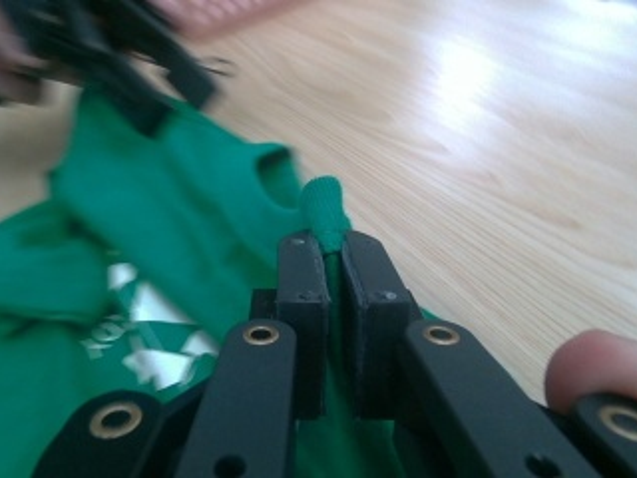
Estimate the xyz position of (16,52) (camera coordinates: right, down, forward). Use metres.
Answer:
(-0.158, -0.098, 0.215)

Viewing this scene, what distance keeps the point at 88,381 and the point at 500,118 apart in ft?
0.93

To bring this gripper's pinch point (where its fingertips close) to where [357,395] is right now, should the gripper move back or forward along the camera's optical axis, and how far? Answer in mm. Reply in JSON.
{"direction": "back", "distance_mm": 31}

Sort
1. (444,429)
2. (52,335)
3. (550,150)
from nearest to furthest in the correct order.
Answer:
(444,429)
(52,335)
(550,150)

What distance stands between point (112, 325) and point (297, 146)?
163mm

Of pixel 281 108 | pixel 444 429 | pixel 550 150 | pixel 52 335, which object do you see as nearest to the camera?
pixel 444 429

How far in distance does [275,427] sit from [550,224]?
217mm

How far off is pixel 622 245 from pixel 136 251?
232 millimetres

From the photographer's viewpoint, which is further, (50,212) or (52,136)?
(52,136)

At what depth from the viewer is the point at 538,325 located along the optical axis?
0.19 meters

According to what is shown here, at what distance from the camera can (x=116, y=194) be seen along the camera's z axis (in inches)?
8.39

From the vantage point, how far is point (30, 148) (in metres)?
0.31

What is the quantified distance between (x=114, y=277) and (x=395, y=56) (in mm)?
283

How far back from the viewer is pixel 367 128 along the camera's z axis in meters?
0.30

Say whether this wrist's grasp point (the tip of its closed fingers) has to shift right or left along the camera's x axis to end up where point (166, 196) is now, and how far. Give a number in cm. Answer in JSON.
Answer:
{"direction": "left", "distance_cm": 7.7}

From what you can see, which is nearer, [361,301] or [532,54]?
[361,301]

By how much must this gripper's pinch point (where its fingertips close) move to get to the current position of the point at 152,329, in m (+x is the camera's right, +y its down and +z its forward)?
(-0.074, 0.033, 0.071)

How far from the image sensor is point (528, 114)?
0.29m

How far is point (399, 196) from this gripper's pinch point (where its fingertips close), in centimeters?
14.7

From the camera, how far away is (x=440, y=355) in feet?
0.22

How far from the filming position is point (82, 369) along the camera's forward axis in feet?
0.59

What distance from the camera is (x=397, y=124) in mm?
298

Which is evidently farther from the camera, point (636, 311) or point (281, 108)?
point (281, 108)

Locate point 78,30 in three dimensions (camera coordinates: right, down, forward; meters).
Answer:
(-0.114, -0.099, 0.197)

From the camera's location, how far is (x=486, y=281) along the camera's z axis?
0.21 metres

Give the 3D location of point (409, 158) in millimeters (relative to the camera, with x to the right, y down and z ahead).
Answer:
(56, -50, 272)

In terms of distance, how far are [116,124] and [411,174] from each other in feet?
0.56
